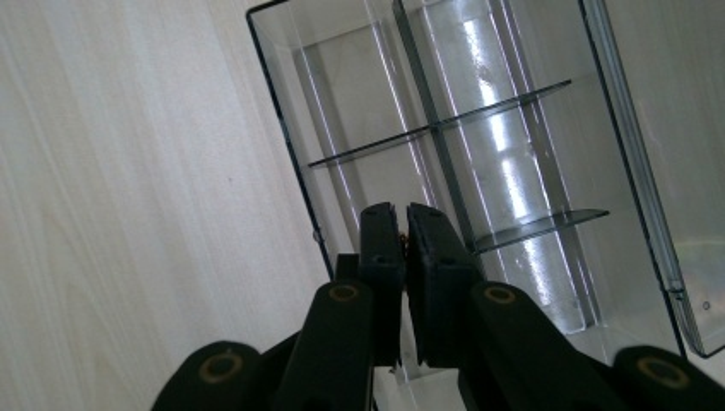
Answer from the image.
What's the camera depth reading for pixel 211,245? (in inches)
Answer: 7.7
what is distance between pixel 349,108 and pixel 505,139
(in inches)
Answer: 3.1
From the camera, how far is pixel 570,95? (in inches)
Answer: 7.2
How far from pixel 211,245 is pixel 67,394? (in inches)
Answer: 4.6
